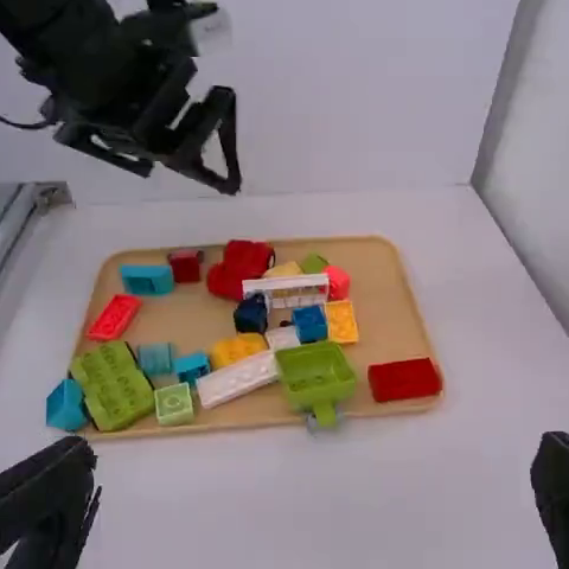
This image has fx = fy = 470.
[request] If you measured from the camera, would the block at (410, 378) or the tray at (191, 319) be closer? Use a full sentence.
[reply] Comparing the block at (410, 378) with the tray at (191, 319), the nearer to the camera is the block.
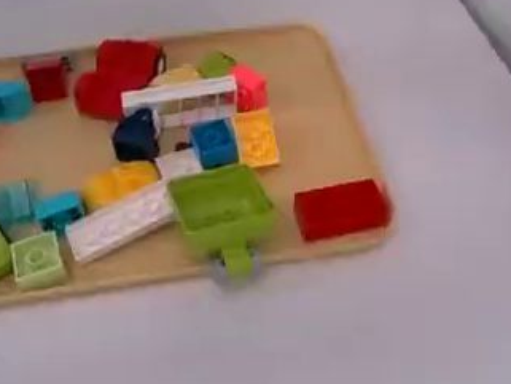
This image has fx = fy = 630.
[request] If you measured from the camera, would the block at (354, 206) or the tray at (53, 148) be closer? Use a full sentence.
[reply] Comparing the block at (354, 206) with the tray at (53, 148), the nearer to the camera is the block.
